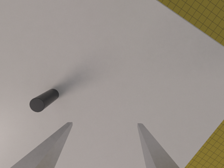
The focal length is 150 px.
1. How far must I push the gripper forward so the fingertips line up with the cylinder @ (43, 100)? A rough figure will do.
About 4 centimeters
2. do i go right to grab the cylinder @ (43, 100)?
Nope
